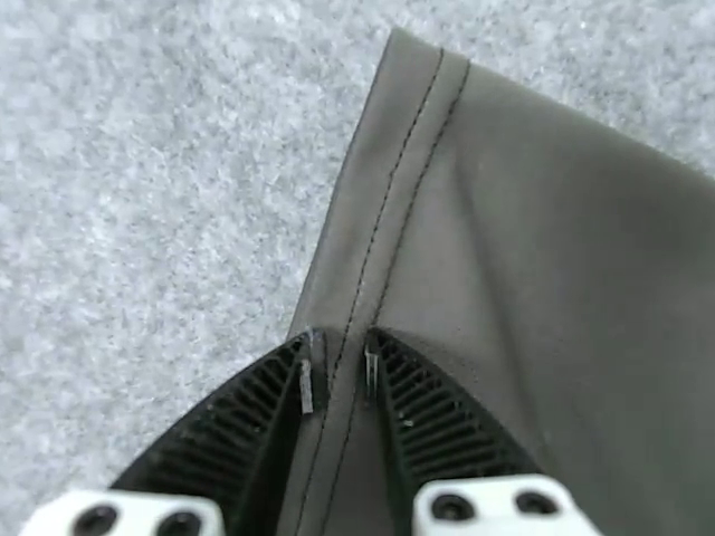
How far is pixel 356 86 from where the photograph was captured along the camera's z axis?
12.0 centimetres

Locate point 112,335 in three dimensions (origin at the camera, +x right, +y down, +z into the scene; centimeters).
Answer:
(-5.7, 1.8, 12.5)

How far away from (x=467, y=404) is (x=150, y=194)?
3.38 inches

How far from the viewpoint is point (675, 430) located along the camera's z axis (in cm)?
12.4

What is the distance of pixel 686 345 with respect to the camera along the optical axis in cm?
12.2

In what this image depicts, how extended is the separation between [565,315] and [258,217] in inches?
3.05

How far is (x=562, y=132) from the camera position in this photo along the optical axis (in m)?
0.118

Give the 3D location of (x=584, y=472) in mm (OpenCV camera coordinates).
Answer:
(59, 52, 125)

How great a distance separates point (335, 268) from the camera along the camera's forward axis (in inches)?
4.75

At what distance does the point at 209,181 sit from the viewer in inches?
4.79

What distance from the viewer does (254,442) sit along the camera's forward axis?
90 mm

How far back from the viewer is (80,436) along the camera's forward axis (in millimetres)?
128

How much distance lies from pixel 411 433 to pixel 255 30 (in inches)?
3.71

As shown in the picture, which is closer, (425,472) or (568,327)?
(425,472)

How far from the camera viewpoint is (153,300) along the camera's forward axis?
12.5cm

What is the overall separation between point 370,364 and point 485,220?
0.142ft

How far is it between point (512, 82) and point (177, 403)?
11.3 cm

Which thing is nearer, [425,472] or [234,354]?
[425,472]

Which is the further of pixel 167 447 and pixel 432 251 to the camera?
pixel 432 251

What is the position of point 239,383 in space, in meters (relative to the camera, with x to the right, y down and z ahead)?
(-0.022, 0.025, 0.103)

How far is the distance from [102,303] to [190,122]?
49mm
